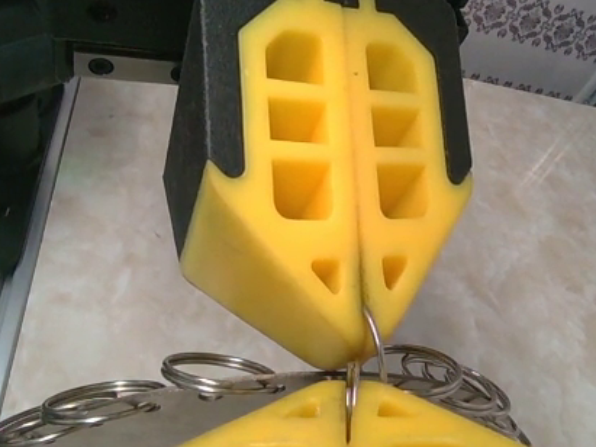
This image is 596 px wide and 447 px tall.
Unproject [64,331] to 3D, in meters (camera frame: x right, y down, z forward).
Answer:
(-0.145, 0.067, 0.372)

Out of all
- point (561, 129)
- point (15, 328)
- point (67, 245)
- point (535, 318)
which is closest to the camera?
point (15, 328)

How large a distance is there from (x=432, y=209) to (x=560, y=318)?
18.24 inches

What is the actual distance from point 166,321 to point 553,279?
1.192 feet

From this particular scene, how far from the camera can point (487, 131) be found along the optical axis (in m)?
0.67

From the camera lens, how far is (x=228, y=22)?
97 mm

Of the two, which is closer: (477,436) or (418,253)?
(477,436)

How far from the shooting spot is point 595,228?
60.8 cm

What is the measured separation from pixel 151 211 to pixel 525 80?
636mm

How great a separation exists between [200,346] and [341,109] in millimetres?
316

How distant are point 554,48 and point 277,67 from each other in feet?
2.69

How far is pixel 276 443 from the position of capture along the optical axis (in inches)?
2.88

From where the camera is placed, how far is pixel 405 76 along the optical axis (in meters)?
0.11

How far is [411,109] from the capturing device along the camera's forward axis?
0.11 metres

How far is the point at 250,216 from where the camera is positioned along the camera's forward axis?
0.09m

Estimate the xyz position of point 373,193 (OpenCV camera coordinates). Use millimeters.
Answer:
(13, -5, 100)

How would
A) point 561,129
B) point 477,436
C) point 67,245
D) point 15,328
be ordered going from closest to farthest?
1. point 477,436
2. point 15,328
3. point 67,245
4. point 561,129

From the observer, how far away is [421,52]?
0.11 metres

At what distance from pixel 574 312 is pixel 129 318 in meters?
0.39

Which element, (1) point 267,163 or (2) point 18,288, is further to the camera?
(2) point 18,288

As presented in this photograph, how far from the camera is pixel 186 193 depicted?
0.345 feet

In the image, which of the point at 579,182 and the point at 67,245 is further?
the point at 579,182

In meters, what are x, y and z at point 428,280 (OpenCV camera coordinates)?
(0.113, 0.049, 0.487)
